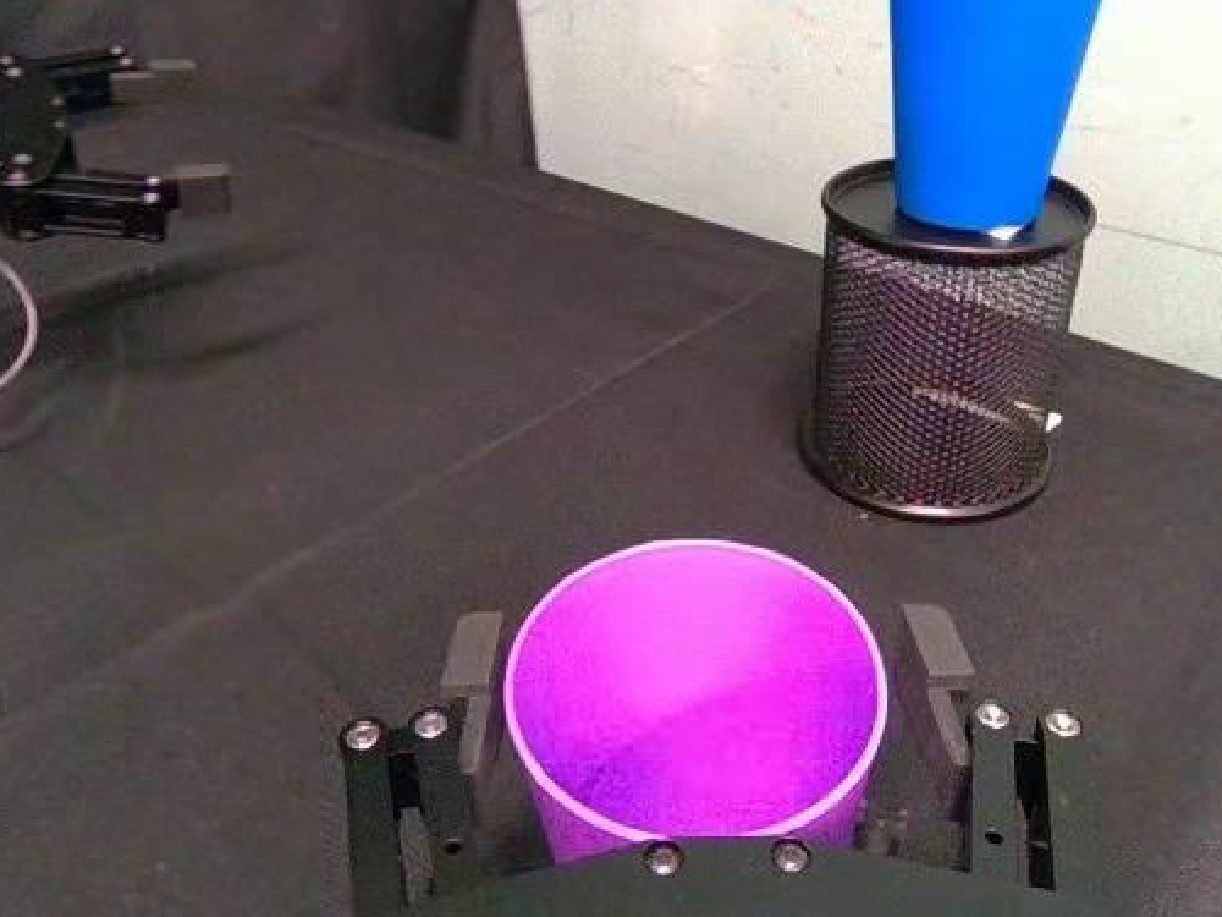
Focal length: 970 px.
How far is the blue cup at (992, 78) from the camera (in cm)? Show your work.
Real size ≈ 4.9 cm
Opposite edges: (895, 78), (1076, 78)
Size in the image = 1076 − 895 = 181 px
Distance = focal length × real size ÷ size in the image = 970 × 4.9 ÷ 181 = 26.3 cm
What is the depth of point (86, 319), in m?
0.472
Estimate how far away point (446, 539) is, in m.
0.316
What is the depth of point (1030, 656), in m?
0.266
